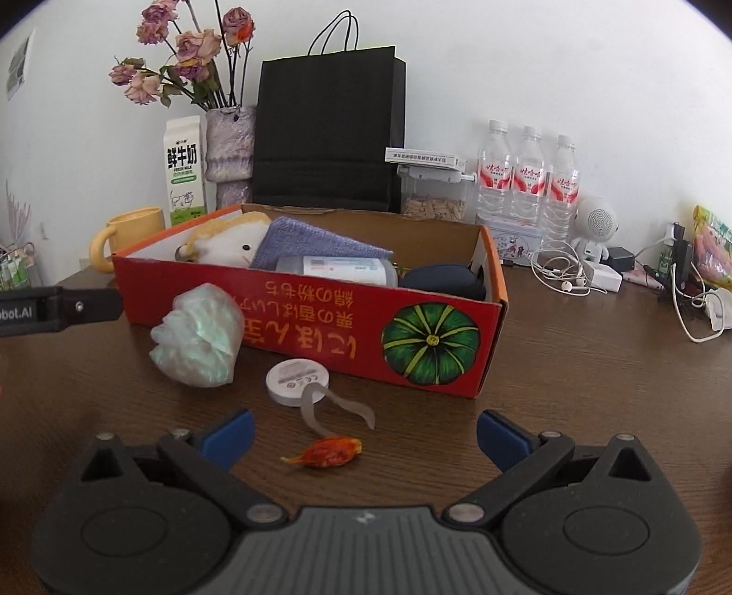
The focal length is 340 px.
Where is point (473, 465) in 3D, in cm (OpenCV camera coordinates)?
(5.9, 9.0, 16.4)

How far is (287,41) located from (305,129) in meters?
0.263

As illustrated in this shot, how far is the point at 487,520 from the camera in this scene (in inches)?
1.98

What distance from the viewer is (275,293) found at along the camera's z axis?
21.7 centimetres

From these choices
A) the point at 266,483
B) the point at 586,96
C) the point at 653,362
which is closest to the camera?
the point at 266,483

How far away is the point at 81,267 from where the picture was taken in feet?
3.335

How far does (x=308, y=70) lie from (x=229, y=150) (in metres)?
0.204

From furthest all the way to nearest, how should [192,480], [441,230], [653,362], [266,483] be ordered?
[441,230]
[653,362]
[266,483]
[192,480]

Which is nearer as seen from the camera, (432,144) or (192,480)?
(192,480)

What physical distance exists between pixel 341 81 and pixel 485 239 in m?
0.366

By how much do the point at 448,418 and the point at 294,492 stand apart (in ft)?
0.337

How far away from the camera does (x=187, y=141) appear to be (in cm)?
53.8

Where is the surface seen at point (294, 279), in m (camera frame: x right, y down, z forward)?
(-0.044, -0.012, 0.208)

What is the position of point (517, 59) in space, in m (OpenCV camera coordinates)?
(0.272, -0.443, 0.471)

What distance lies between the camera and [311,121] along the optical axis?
1.708 ft

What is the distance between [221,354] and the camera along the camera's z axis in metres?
0.188

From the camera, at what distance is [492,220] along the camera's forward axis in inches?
19.16

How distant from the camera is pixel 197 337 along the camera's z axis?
18.4cm

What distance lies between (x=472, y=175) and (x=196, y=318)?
1.441 feet

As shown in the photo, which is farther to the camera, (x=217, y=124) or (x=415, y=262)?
(x=217, y=124)

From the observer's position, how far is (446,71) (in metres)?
0.521

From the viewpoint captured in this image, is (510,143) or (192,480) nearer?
(192,480)

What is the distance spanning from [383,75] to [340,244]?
0.375 meters
